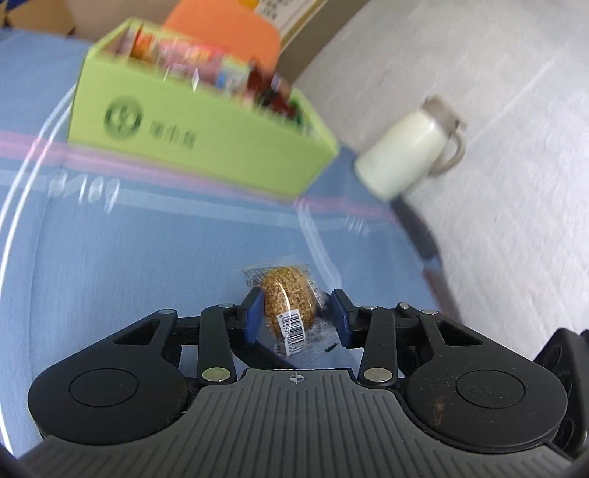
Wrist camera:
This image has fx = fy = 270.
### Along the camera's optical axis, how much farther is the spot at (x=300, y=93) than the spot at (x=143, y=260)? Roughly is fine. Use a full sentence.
Relative to the camera, the spot at (x=300, y=93) is deeper than the spot at (x=143, y=260) by 873mm.

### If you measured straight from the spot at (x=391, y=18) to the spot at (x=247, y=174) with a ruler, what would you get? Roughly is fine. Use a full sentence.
The spot at (x=391, y=18) and the spot at (x=247, y=174) sit about 927mm from each other.

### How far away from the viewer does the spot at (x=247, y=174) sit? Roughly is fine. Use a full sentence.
The camera is separated from the spot at (x=247, y=174) by 290mm.

